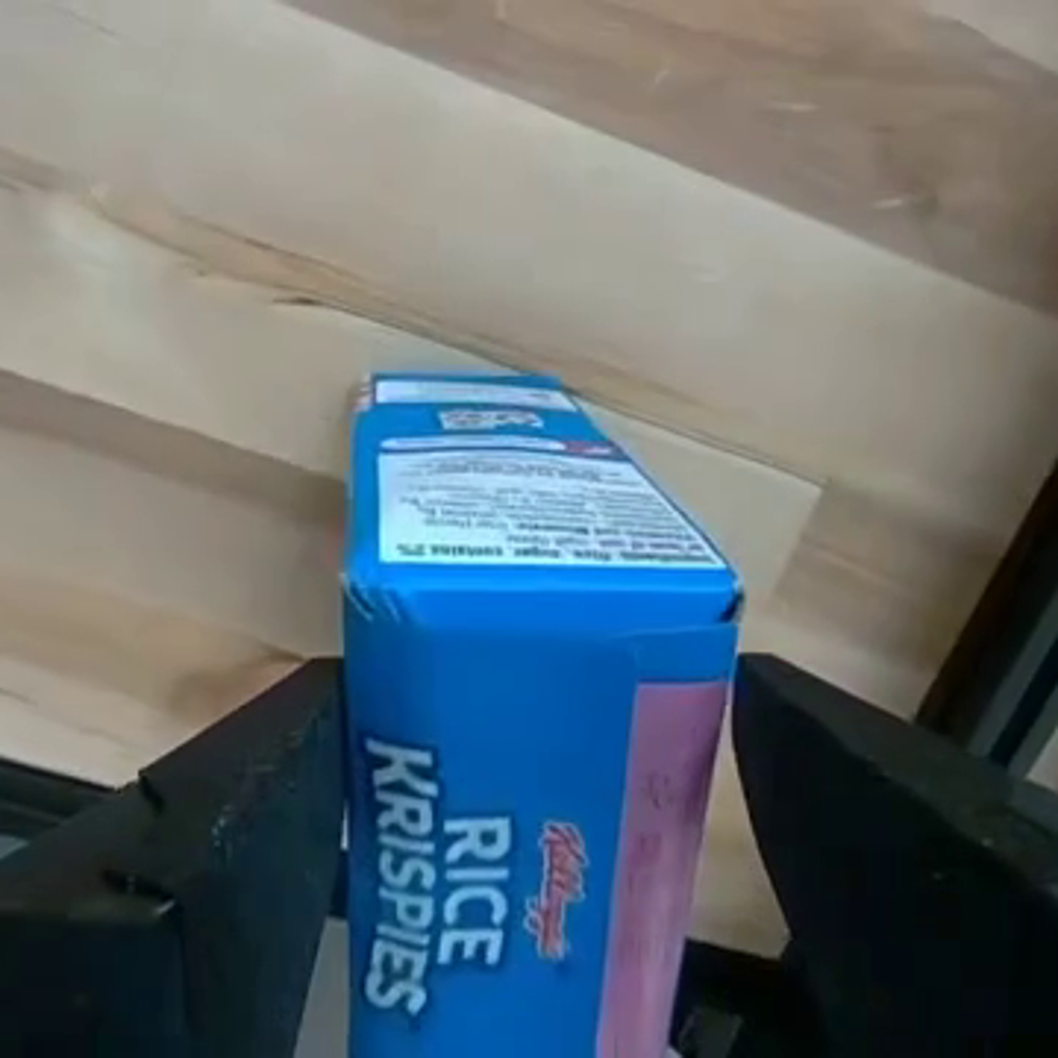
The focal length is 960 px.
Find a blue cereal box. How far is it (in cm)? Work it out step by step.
Location: (539, 577)
Opposite edges: (348, 715), (721, 715)
Apparent span = 721 - 348 = 373 px
Physical span ~ 3.8 cm
Distance from the camera = focal length * physical span / apparent span = 960 * 3.8 / 373 = 9.8 cm
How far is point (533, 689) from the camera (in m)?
0.093
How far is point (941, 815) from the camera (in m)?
0.068
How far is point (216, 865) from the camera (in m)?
0.063
